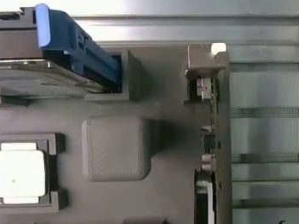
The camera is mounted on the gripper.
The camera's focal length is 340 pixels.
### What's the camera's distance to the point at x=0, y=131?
30.4 cm

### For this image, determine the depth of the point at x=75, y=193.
29.6 cm

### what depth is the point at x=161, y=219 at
28.8 cm

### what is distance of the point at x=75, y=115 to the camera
29.6 cm

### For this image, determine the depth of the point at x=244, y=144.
28.6 cm

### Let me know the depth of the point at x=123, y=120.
15.2 cm

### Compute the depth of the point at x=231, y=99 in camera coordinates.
28.9 cm

